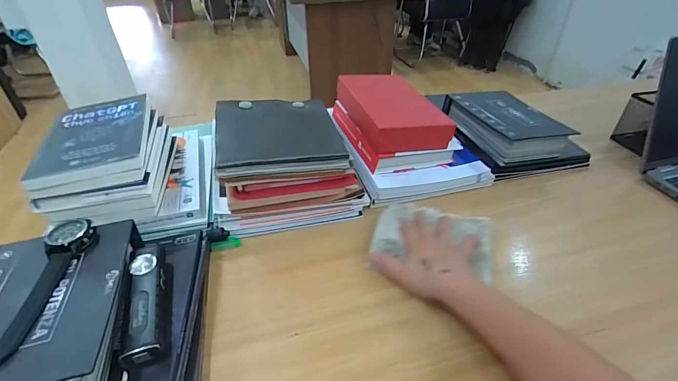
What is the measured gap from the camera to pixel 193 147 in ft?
2.12

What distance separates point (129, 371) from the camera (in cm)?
33.9

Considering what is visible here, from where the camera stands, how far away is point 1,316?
341 mm

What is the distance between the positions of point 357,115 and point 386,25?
1.75m

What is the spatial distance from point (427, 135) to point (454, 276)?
24.9cm

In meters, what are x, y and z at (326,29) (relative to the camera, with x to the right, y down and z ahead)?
(-0.073, -0.950, 2.145)

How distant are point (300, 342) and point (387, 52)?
2153 millimetres

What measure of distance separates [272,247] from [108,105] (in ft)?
1.13

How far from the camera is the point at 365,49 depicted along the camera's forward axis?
2.25 metres

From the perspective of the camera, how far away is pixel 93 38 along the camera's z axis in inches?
68.49

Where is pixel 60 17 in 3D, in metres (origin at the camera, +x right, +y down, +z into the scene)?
(-1.245, -0.774, 1.625)

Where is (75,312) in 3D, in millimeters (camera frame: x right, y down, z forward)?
(-247, 114, 340)

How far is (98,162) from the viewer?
0.45 m

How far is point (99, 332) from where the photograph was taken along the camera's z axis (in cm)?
31.9

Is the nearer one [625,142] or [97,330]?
[97,330]

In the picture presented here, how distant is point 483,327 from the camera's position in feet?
1.23

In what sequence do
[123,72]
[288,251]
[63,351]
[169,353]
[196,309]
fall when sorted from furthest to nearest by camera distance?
[123,72] → [288,251] → [196,309] → [169,353] → [63,351]

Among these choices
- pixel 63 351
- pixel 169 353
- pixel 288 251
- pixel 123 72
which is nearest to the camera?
pixel 63 351

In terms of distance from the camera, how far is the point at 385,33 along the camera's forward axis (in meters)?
2.20

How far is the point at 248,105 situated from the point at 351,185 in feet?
0.73

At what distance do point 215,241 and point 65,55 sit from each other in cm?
177.9

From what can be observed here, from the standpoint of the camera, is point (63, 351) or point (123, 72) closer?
point (63, 351)

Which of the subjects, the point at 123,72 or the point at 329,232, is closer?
the point at 329,232
